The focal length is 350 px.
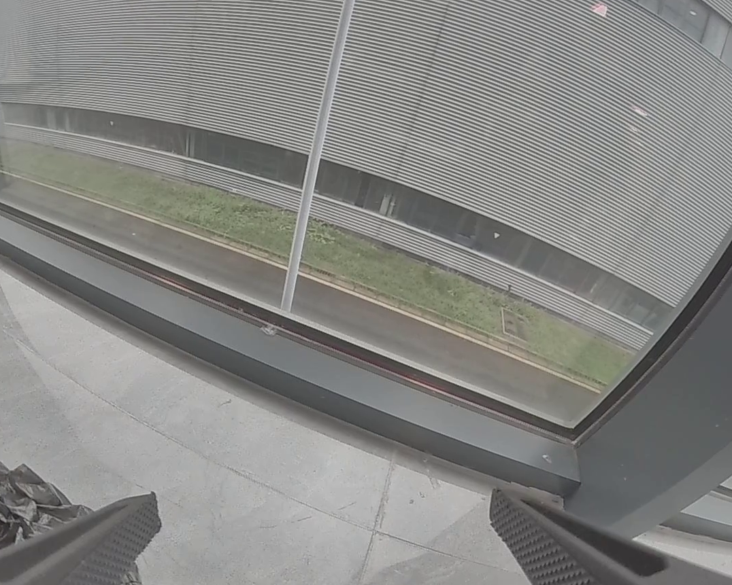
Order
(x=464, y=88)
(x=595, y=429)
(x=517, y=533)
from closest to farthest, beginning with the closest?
1. (x=517, y=533)
2. (x=464, y=88)
3. (x=595, y=429)

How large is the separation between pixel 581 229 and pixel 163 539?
54.5 cm

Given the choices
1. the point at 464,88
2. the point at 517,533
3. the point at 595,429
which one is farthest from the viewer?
the point at 595,429

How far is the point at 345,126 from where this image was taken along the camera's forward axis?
36.0 centimetres

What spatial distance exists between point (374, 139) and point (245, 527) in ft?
1.398

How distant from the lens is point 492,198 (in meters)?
0.365

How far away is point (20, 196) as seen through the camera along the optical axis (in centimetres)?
51.0

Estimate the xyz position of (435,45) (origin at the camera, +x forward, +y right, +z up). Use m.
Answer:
(0.303, 0.072, 0.236)

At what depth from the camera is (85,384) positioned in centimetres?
35.8

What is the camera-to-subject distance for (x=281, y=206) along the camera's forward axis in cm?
42.0

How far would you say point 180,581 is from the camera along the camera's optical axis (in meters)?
0.236

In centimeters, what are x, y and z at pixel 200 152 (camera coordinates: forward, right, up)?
(40.4, -20.5, 18.2)

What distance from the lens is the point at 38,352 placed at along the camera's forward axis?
0.365 meters

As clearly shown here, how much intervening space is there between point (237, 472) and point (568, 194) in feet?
1.524

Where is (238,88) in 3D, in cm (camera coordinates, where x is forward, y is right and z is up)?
(35.7, -13.9, 23.6)

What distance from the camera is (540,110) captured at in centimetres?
31.1

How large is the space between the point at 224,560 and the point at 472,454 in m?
0.321

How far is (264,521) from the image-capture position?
0.313 meters

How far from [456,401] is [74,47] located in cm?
75.2

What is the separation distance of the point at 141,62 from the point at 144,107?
0.061 m

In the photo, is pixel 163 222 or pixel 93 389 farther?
pixel 163 222

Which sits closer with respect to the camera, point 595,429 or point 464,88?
point 464,88
